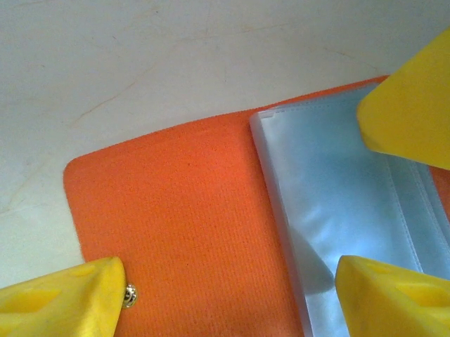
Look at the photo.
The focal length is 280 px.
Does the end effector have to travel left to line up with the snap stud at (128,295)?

yes

